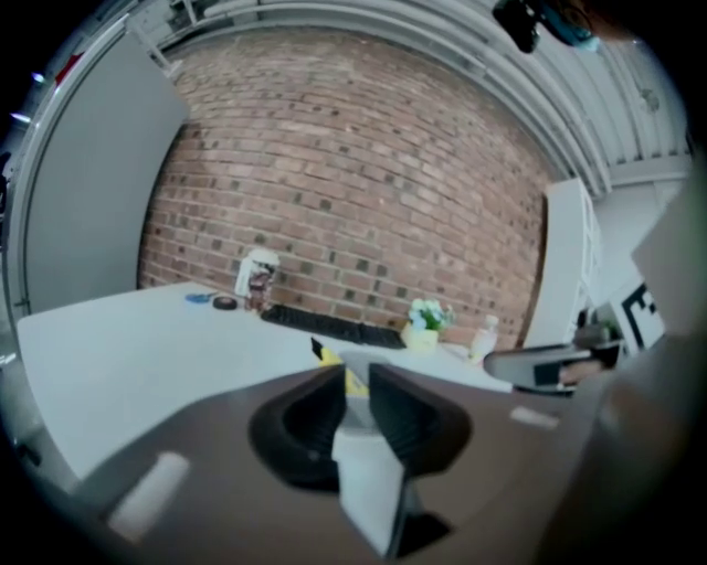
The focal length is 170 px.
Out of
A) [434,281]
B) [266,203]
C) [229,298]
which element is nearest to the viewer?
[229,298]

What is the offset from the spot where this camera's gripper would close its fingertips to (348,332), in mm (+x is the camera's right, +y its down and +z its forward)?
(-27, 88, 356)

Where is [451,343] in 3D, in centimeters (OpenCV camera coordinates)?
(44.4, 28.0, 68.5)

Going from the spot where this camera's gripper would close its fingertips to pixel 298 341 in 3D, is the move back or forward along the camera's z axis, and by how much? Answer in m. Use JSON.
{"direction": "forward", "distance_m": 0.266}

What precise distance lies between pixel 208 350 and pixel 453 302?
0.816m

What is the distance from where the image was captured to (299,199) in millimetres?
523

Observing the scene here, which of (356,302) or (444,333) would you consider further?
(444,333)

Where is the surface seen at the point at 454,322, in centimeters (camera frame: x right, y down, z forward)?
(44.8, 17.8, 67.7)

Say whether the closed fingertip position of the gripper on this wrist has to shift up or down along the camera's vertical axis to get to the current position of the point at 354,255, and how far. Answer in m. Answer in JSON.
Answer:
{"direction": "up", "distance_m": 0.151}

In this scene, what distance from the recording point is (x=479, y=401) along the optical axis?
4.3cm

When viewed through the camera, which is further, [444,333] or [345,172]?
[444,333]

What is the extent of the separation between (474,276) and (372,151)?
68.2cm

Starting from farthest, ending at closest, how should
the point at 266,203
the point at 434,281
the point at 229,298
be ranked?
the point at 434,281 → the point at 266,203 → the point at 229,298

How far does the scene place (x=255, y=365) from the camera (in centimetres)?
24.7

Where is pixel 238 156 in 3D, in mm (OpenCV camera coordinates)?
(-444, -485, 462)

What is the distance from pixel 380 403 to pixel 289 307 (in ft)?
1.669

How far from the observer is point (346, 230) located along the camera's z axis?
560mm

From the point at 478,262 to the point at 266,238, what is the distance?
88.4 centimetres

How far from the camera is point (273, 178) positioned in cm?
49.8

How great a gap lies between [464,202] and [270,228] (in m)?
0.797

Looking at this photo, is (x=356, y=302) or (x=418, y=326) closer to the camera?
(x=418, y=326)

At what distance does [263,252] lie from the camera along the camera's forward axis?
42.0cm

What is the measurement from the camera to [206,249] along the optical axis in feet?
1.615

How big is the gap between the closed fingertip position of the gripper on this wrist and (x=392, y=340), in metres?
0.417

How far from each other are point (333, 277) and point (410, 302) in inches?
12.31

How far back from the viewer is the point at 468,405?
0.136ft

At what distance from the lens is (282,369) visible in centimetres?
26.4
